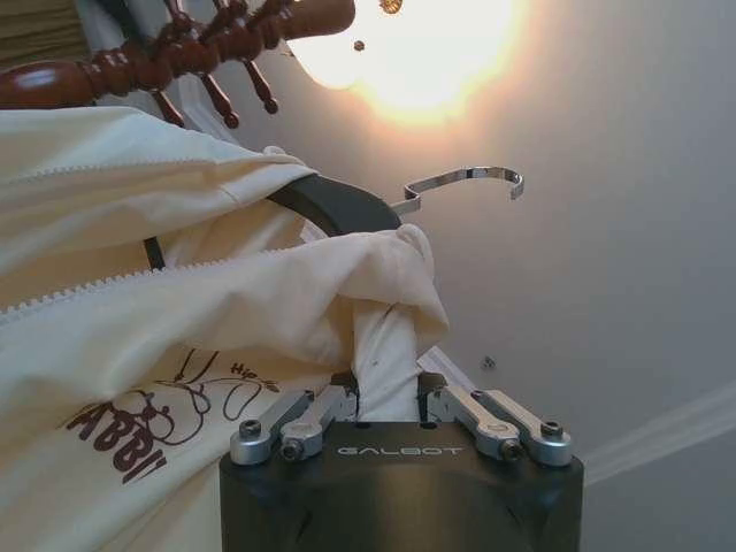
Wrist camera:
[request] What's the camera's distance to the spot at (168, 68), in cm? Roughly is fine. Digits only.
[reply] 75
